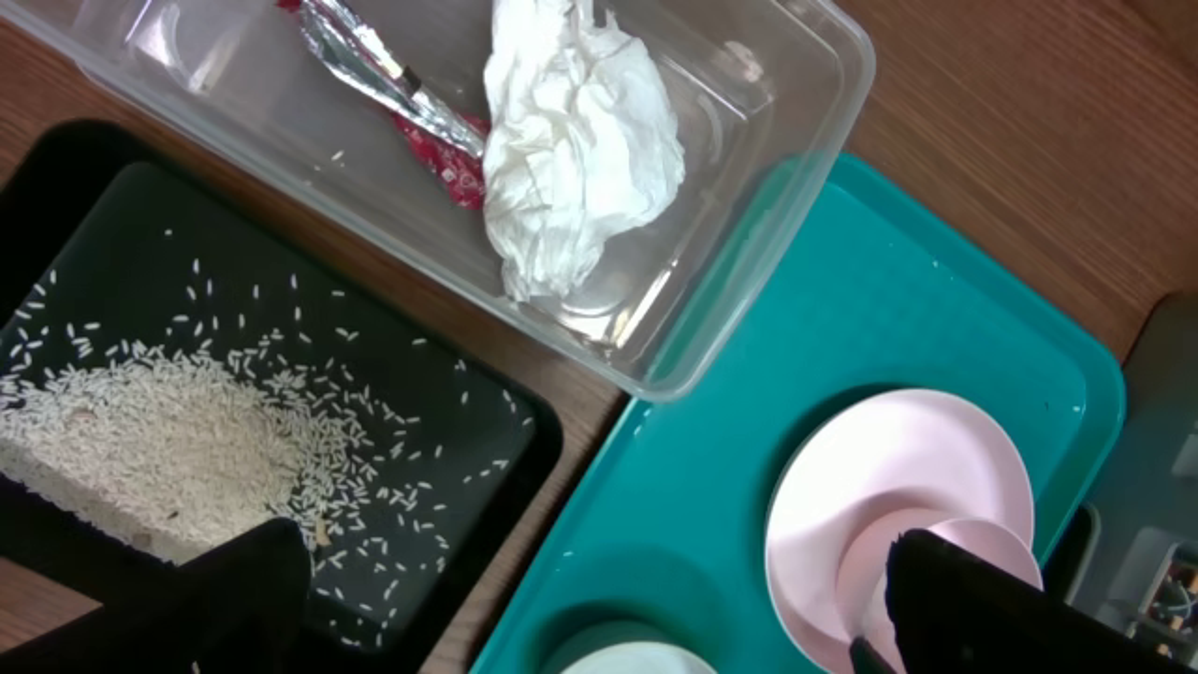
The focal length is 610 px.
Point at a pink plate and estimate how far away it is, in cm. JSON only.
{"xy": [912, 450], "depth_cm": 38.5}
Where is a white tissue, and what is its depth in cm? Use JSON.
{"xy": [584, 169], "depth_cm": 29.6}
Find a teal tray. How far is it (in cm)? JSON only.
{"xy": [888, 311], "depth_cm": 38.5}
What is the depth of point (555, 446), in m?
0.35
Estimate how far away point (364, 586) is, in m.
0.33
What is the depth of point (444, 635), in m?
0.34
